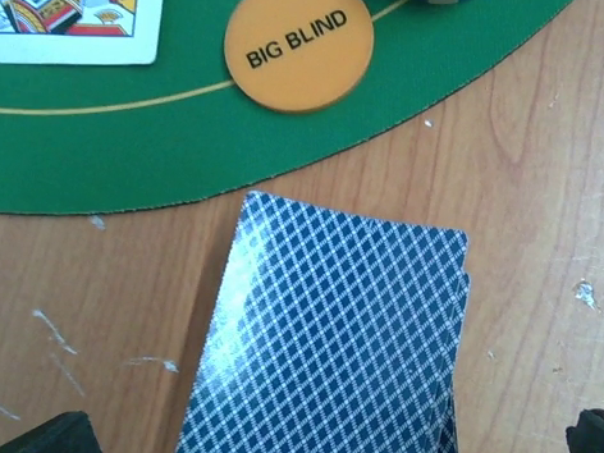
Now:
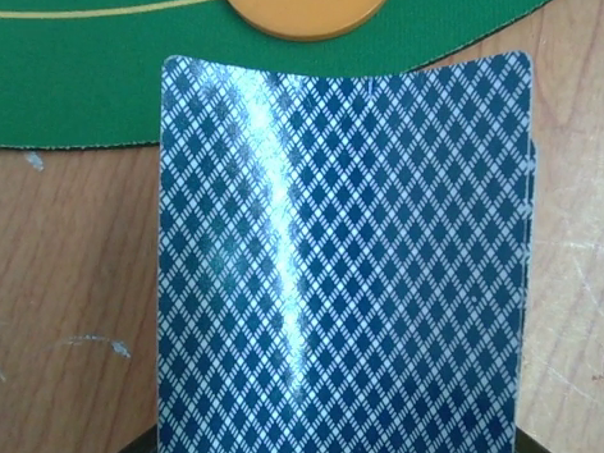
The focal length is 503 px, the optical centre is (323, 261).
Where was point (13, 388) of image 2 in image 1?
[90, 401]
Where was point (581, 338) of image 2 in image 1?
[542, 337]
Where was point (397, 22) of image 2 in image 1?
[374, 91]
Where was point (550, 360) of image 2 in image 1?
[517, 357]
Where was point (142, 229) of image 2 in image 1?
[182, 272]
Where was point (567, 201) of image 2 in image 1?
[523, 225]
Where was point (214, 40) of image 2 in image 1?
[230, 118]
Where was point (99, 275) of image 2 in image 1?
[151, 309]
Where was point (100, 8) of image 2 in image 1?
[141, 100]
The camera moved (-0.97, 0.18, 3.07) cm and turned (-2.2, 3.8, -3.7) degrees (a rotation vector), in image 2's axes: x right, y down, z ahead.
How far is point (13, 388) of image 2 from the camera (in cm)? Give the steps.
In image 1: (90, 401)
Lens distortion: small
With the camera's turn undone = (90, 401) rotated by (2.2, -3.8, 3.7) degrees = (42, 368)
Shift in x = 42 - 13 = 29 px
Pixels from centre = 42 - 323 = -281 px
Depth = (focal length · move right - pixels from centre · move ahead) / shift = (503 · (-0.97) - (-281) · 3.07) / 29 = (-487.91 - (-862.67)) / 29 = 374.76 / 29 = 12.9 cm
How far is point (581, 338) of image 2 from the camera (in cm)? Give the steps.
In image 1: (542, 337)
Lens distortion: small
With the camera's turn undone = (542, 337) rotated by (2.2, -3.8, 3.7) degrees = (498, 328)
Shift in x = 498 - 581 = -83 px
Pixels from centre = 498 - 323 = 175 px
Depth = (focal length · move right - pixels from centre · move ahead) / shift = (503 · (-0.97) - 175 · 3.07) / (-83) = (-487.91 - 537.25) / (-83) = -1025.16 / (-83) = 12.4 cm
